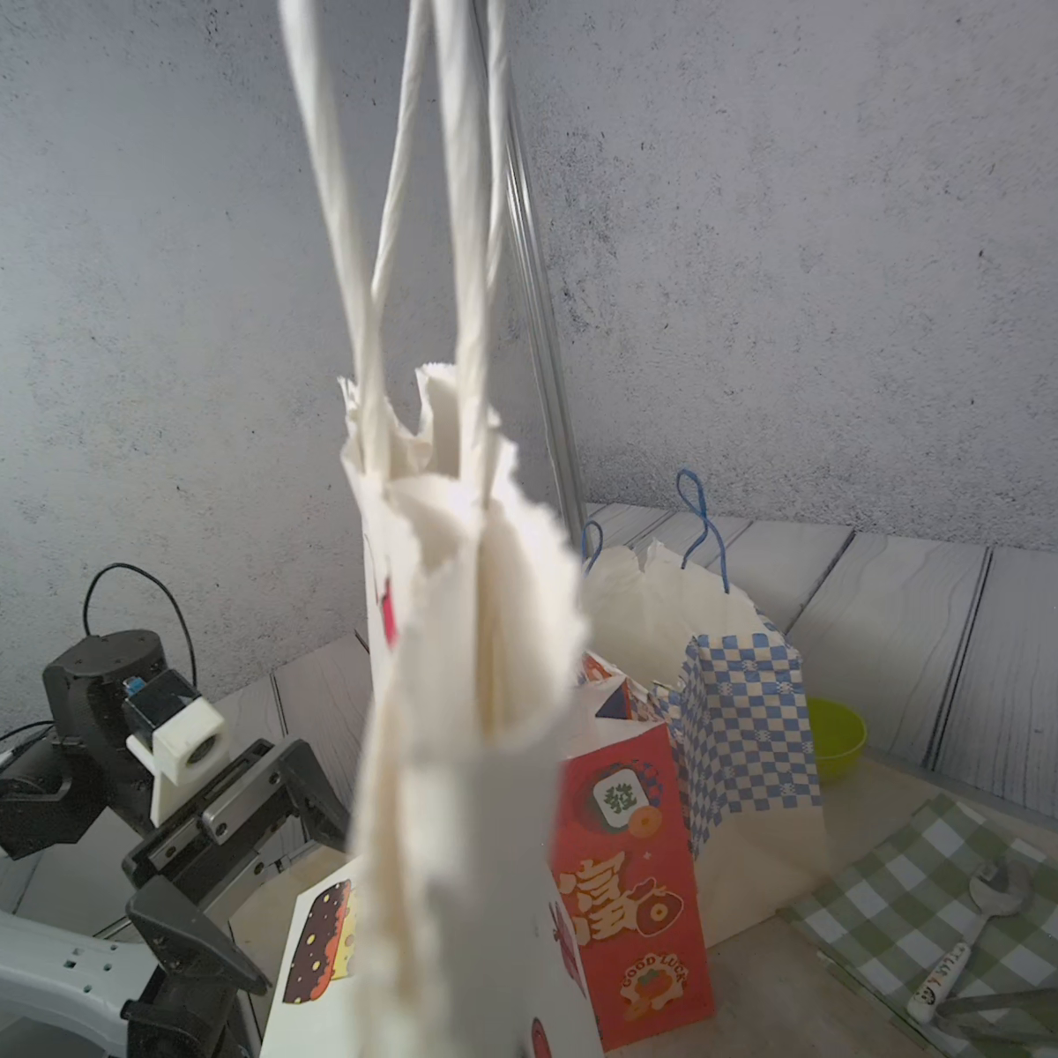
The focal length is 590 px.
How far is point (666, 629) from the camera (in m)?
0.680
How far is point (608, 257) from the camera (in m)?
0.767
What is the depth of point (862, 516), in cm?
64.1
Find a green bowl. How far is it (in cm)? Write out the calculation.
Location: (832, 737)
Opposite edges: (834, 702), (846, 773)
Size in the image = √((846 − 834)² + (773 − 702)²) = 72 px
Real size ≈ 7.9 cm
Depth = focal length × real size ÷ size in the image = 590 × 7.9 ÷ 72 = 64.7 cm
